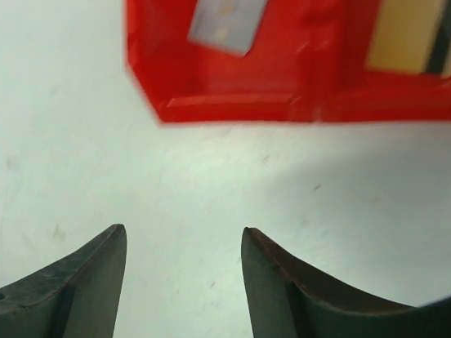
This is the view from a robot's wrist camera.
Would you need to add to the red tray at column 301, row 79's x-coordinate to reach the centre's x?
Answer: no
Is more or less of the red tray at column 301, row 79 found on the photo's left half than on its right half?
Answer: less
